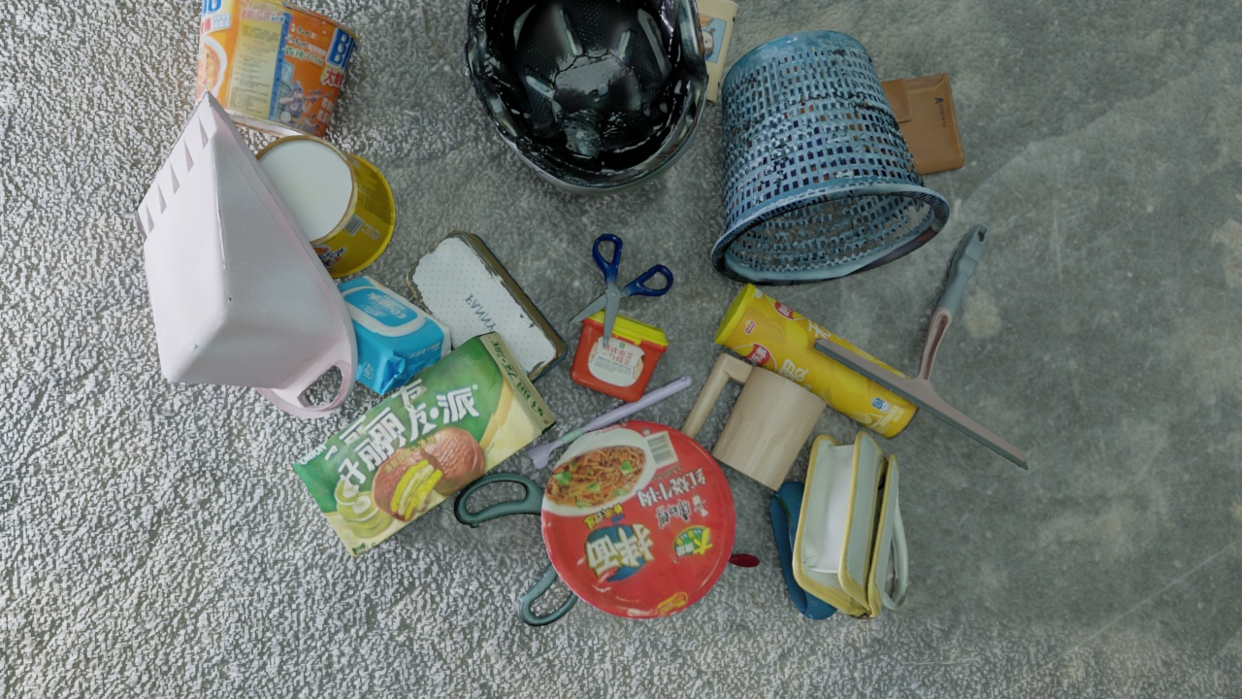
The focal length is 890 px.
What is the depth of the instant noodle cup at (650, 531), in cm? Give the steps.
Edge pixels: (637, 420), (637, 619)
Real span parallel to the image plane ≈ 19.9 cm
Span in the image = 619 - 420 = 199 px
Depth = focal length · real span / span in the image = 890 · 19.9 / 199 = 89.0 cm
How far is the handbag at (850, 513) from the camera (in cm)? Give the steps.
Edge pixels: (860, 431), (872, 617)
Real span parallel to the image plane ≈ 18.9 cm
Span in the image = √((872 - 860)² + (617 - 431)²) = 186 px
Depth = focal length · real span / span in the image = 890 · 18.9 / 186 = 90.4 cm
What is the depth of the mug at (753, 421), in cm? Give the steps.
Edge pixels: (700, 389), (803, 446)
Real span parallel to the image plane ≈ 12.2 cm
Span in the image = √((803 - 700)² + (446 - 389)²) = 118 px
Depth = focal length · real span / span in the image = 890 · 12.2 / 118 = 92.0 cm
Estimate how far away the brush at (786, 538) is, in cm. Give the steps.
Edge pixels: (783, 482), (819, 620)
Real span parallel to the image plane ≈ 14.5 cm
Span in the image = √((819 - 783)² + (620 - 482)²) = 143 px
Depth = focal length · real span / span in the image = 890 · 14.5 / 143 = 90.2 cm
